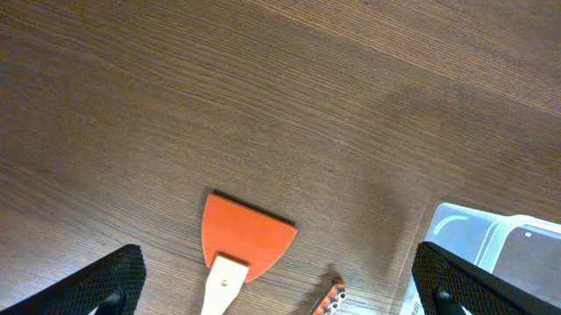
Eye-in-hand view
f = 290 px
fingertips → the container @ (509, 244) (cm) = 33.0
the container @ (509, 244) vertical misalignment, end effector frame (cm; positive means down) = 14.6
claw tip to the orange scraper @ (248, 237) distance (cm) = 20.5
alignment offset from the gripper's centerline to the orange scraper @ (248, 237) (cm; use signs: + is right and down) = (-3.4, 12.9)
